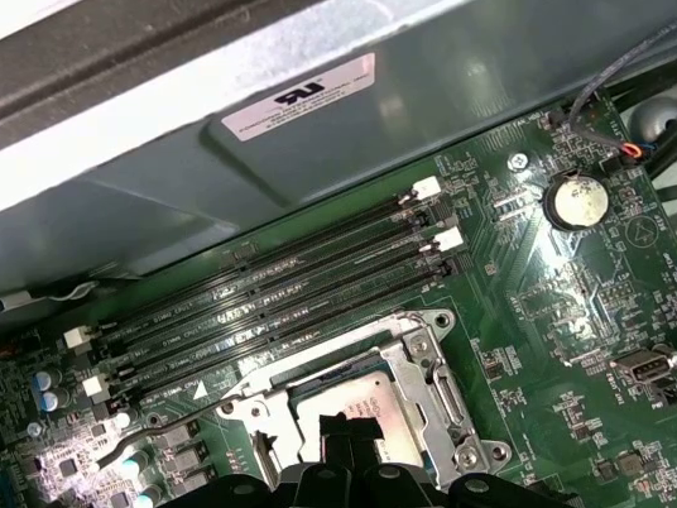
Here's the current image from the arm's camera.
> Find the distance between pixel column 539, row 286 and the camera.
around 199 mm
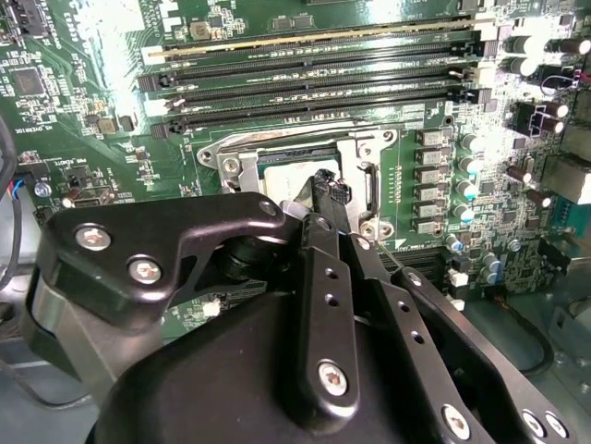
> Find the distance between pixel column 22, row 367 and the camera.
around 227 mm
